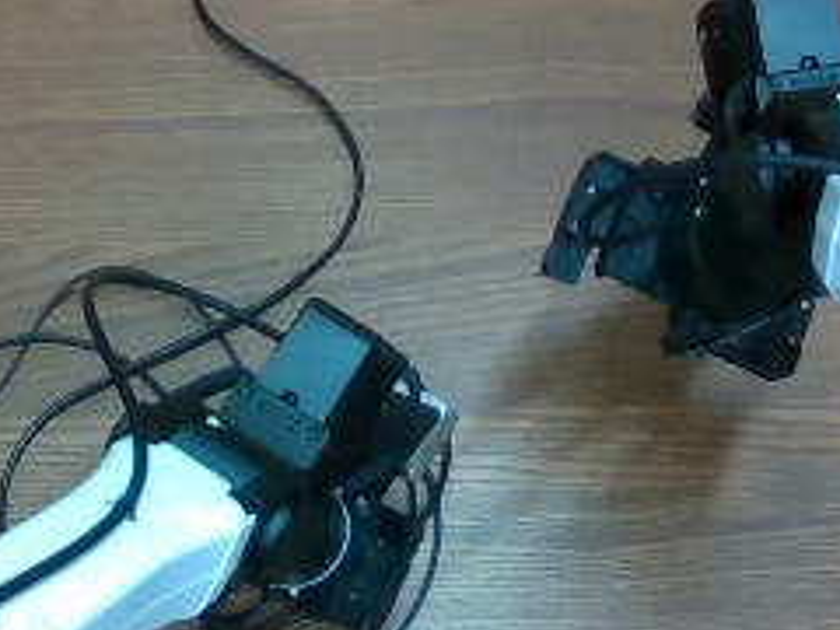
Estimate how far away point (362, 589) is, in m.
0.80
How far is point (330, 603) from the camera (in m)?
0.81
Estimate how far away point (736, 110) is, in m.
0.71
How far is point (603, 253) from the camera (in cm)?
79.4
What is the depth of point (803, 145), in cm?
62.2
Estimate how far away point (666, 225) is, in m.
0.79
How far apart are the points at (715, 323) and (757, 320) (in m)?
0.02
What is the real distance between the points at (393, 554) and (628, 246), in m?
0.19
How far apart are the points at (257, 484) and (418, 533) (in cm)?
18.6
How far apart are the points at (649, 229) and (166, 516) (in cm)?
33.5
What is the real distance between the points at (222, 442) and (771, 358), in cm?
33.1
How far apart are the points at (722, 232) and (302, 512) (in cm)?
24.4
